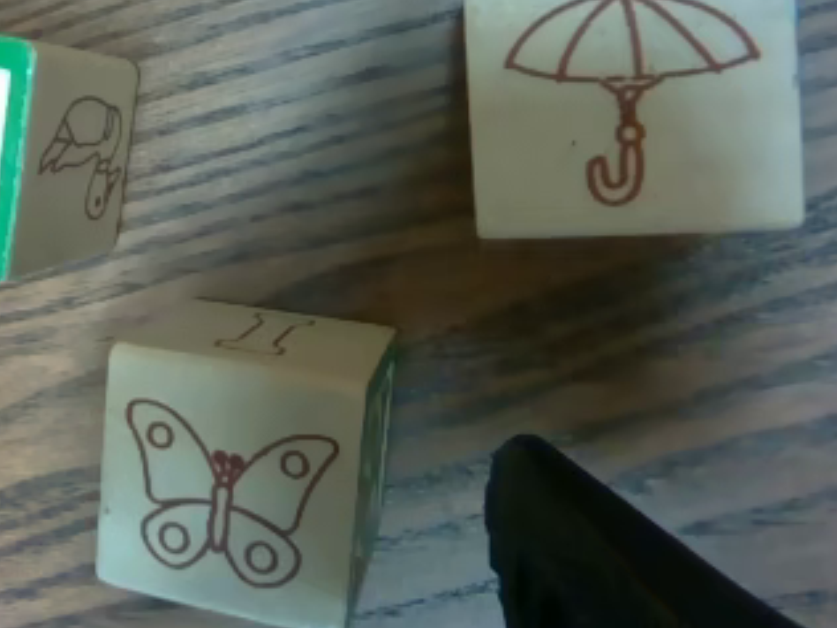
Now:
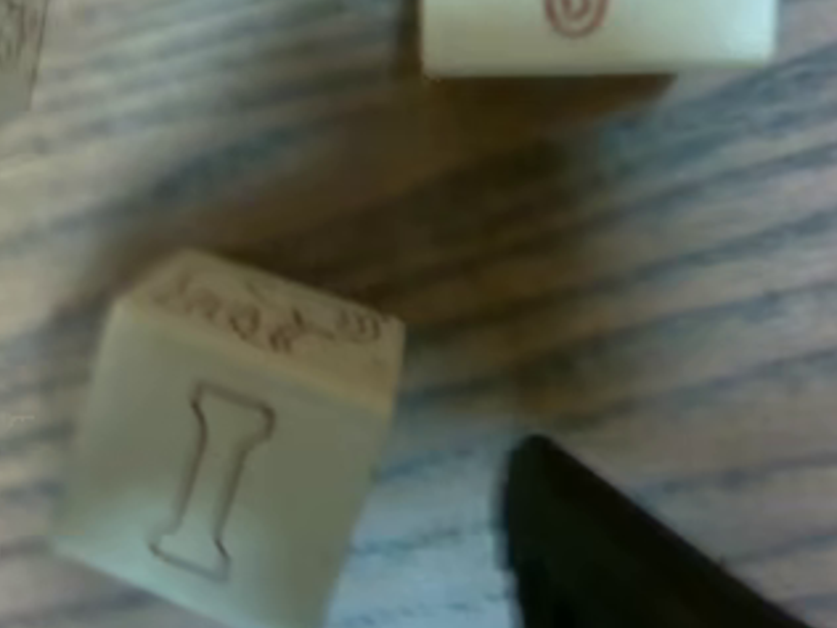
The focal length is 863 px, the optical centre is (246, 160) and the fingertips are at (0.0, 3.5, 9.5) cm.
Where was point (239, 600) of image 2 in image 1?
out of view
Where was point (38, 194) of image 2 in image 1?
[126, 329]
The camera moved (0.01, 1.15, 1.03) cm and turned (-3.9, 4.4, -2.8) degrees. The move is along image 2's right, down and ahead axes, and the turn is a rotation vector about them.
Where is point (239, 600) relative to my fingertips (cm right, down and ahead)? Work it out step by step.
In image 1: out of view, so can't triangulate
Depth ≈ 8.8 cm
Right of the camera = (x - centre x) · depth / focal length = (239 - 246) · 8.8 / 863 = -0.1 cm
Down from the camera = (y - centre y) · depth / focal length = (600 - 160) · 8.8 / 863 = 4.5 cm
From the fingertips = (right, down, depth) - fingertips = (-0.1, 4.5, 8.8) - (0.0, 3.5, 9.5) = (-0.1, 1.0, -0.7) cm
Between the fingers? yes
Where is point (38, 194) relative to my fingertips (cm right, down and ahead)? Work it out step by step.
In image 1: (126, 329)
Lens distortion: small
Corrected for the turn = (126, 329) rotated by (3.9, -4.4, 2.8) degrees = (52, 263)
Parallax in y = 263 - 194 = 69 px
Pixels from centre = 263 - 160 = 103 px
Depth = (focal length · move down - pixels from centre · move ahead) / parallax = (863 · 1.15 - 103 · 1.03) / 69 = (992.45 - 106.09) / 69 = 886.36 / 69 = 12.8 cm
Right of the camera = (x - centre x) · depth / focal length = (38 - 246) · 12.8 / 863 = -3.1 cm
Down from the camera = (y - centre y) · depth / focal length = (194 - 160) · 12.8 / 863 = 0.5 cm
From the fingertips = (right, down, depth) - fingertips = (-3.1, 0.5, 12.8) - (0.0, 3.5, 9.5) = (-3.1, -3.0, 3.3) cm
Between the fingers? no
